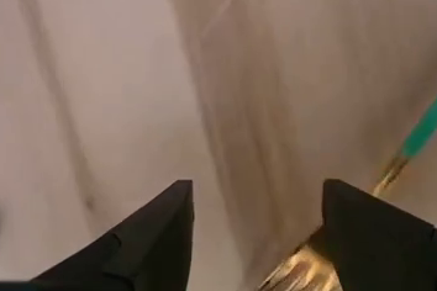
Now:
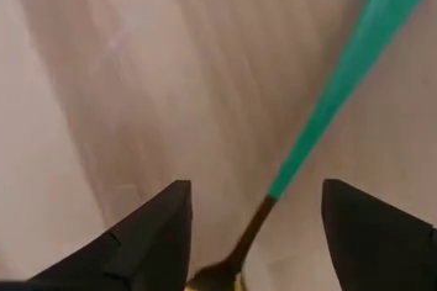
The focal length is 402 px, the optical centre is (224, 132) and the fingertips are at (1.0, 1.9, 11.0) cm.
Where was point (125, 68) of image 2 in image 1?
[253, 8]
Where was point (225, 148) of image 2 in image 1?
[352, 100]
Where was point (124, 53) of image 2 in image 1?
out of view
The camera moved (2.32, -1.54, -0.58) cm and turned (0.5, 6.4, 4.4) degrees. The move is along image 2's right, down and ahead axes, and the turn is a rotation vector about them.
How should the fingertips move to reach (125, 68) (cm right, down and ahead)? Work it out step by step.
Same point in image 1: (253, 8)
Lens distortion: small
Corrected for the turn = (253, 8) rotated by (-0.5, -6.4, -4.4) degrees = (199, 12)
Parallax in x = 199 - 125 = 74 px
Pixels from centre = 199 - 224 = -25 px
Depth = (focal length * move right - pixels from centre * move ahead) / parallax = (402 * 2.32 - (-25) * (-0.58)) / 74 = (932.64 - 14.5) / 74 = 918.14 / 74 = 12.4 cm
Right of the camera = (x - centre x) * depth / focal length = (125 - 224) * 12.4 / 402 = -3.1 cm
Down from the camera = (y - centre y) * depth / focal length = (68 - 132) * 12.4 / 402 = -2.0 cm
From the fingertips = (right, down, depth) - fingertips = (-3.1, -2.0, 12.4) - (1.0, 1.9, 11.0) = (-4.1, -3.9, 1.4) cm
Between the fingers? no
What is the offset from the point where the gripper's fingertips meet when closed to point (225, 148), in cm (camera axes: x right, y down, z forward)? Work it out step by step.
Same point in image 1: (352, 100)
Lens distortion: small
Corrected for the turn = (352, 100) rotated by (-0.5, -6.4, -4.4) degrees = (301, 97)
Parallax in x = 301 - 225 = 76 px
Pixels from centre = 301 - 224 = 77 px
Depth = (focal length * move right - pixels from centre * move ahead) / parallax = (402 * 2.32 - 77 * (-0.58)) / 76 = (932.64 - (-44.66)) / 76 = 977.3 / 76 = 12.9 cm
Right of the camera = (x - centre x) * depth / focal length = (225 - 224) * 12.9 / 402 = 0.0 cm
Down from the camera = (y - centre y) * depth / focal length = (148 - 132) * 12.9 / 402 = 0.5 cm
From the fingertips = (right, down, depth) - fingertips = (0.0, 0.5, 12.9) - (1.0, 1.9, 11.0) = (-1.0, -1.4, 1.9) cm
Between the fingers? no
